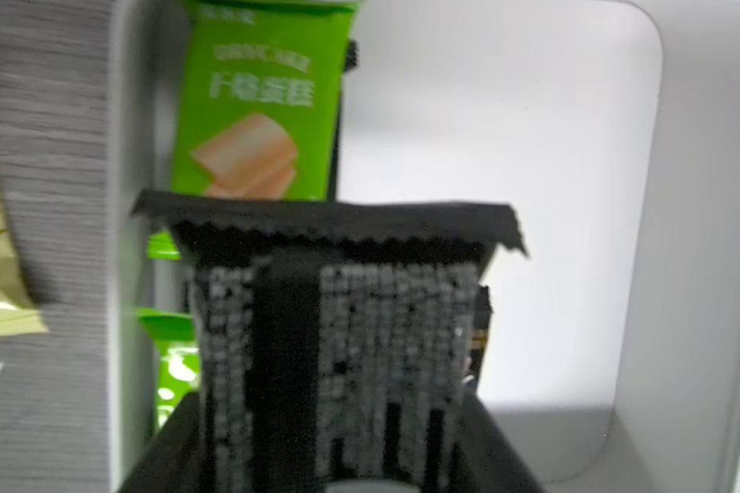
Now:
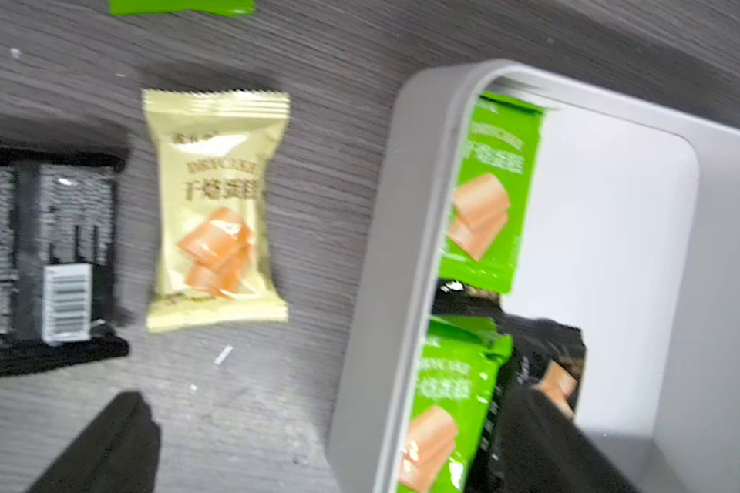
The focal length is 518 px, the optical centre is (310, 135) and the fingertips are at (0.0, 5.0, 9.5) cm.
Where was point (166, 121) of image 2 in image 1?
out of view
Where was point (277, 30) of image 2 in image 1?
out of view
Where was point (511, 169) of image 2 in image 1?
[294, 102]
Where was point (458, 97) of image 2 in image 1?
[128, 16]
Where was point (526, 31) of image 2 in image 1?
out of view
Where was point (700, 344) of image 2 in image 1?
[666, 291]
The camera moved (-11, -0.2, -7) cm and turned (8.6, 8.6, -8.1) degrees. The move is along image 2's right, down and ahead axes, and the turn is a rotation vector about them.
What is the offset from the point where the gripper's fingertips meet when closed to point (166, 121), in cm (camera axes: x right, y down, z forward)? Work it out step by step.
Match in image 1: out of view, so can't triangulate
Depth by eye ≈ 19.8 cm
Right of the camera = (x - centre x) · depth / focal length = (166 - 310) · 19.8 / 518 = -5.5 cm
Down from the camera = (y - centre y) · depth / focal length = (121 - 135) · 19.8 / 518 = -0.5 cm
Offset = (right, down, depth) - fingertips = (-5.5, -0.5, 19.8) - (0.0, 5.0, 9.5) = (-5.5, -5.5, 10.3) cm
Would the fingertips close on that exact spot? no
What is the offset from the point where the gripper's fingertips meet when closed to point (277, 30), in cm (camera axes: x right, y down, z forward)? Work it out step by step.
Match in image 1: out of view, so can't triangulate
Depth by eye ≈ 21.8 cm
Right of the camera ≈ -1.4 cm
Down from the camera ≈ -4.1 cm
Offset = (right, down, depth) - fingertips = (-1.4, -4.1, 21.8) - (0.0, 5.0, 9.5) = (-1.4, -9.1, 12.3) cm
Would the fingertips close on that exact spot? no
